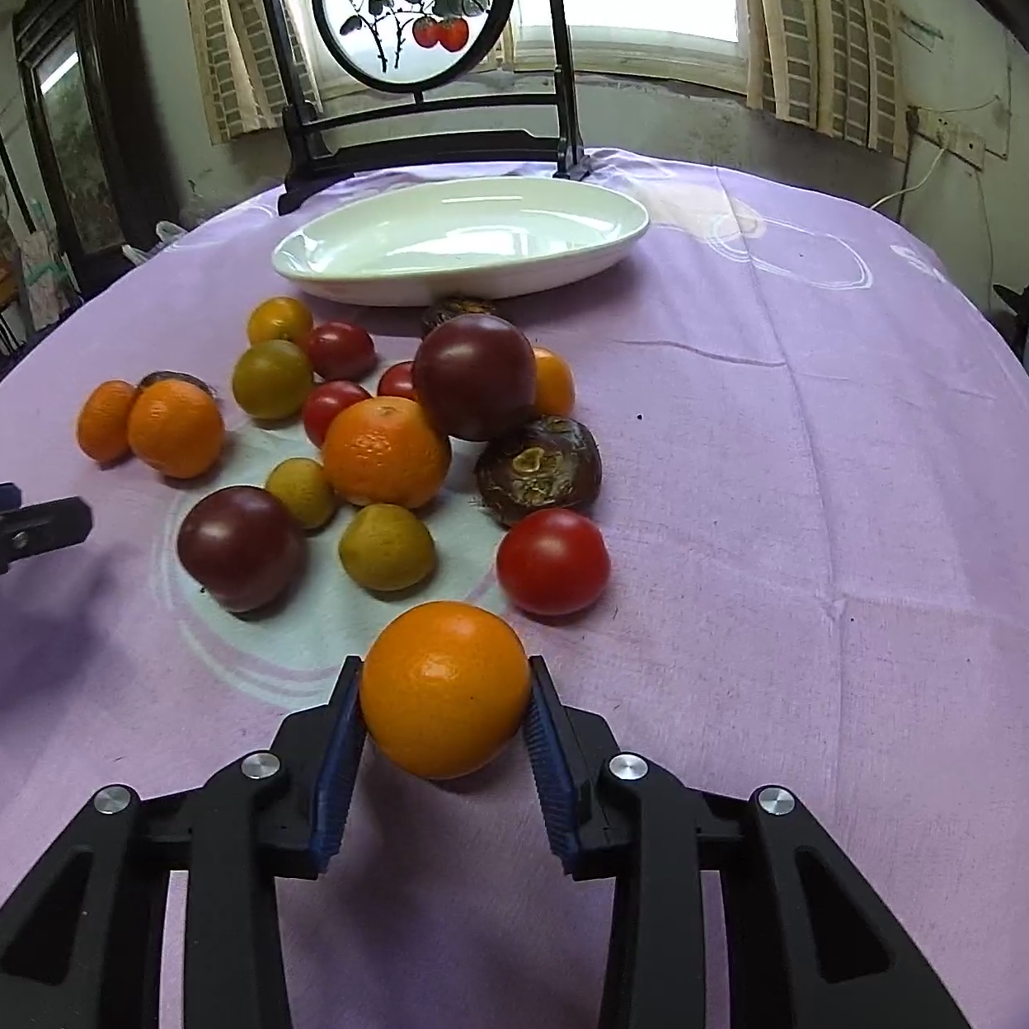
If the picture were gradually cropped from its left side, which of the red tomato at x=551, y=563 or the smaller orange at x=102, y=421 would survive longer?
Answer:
the red tomato
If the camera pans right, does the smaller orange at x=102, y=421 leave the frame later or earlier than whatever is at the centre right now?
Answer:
earlier
